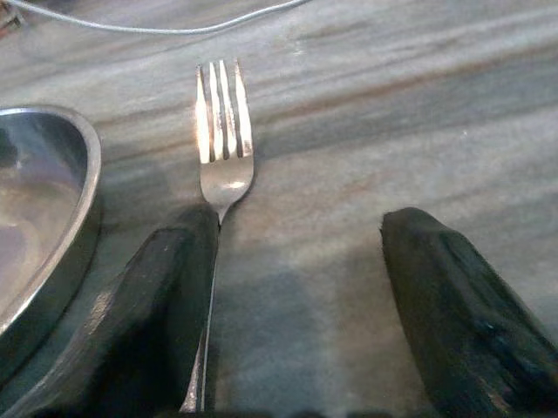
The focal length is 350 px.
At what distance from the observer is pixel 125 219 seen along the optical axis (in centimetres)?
12.7

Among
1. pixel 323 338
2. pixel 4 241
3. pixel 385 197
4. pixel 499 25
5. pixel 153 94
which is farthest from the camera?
pixel 153 94

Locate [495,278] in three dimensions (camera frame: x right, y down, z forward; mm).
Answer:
(42, 14, 68)

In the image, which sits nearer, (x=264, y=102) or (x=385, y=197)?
(x=385, y=197)

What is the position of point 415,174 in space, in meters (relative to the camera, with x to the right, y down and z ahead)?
(0.044, -0.010, 0.115)

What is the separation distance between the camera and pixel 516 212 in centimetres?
9.7

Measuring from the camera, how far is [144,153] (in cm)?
15.1

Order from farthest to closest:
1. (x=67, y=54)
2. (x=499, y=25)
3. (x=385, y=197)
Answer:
(x=67, y=54) → (x=499, y=25) → (x=385, y=197)

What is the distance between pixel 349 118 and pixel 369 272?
69 mm

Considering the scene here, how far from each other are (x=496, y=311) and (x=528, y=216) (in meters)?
0.049

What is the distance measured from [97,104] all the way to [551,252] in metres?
0.210

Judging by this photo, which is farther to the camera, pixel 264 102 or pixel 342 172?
pixel 264 102

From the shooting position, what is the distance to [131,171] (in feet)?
0.476

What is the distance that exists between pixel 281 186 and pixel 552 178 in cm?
8.2

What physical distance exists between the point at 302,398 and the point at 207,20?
240 mm

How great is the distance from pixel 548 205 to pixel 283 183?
0.078m

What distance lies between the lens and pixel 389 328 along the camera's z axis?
84mm

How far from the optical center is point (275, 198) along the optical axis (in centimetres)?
12.1

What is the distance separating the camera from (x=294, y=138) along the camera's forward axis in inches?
5.46

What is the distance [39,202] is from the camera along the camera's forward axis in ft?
0.471

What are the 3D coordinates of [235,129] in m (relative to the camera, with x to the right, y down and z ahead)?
(-0.018, -0.032, 0.149)

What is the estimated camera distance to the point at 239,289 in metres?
0.099

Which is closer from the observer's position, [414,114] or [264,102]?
[414,114]
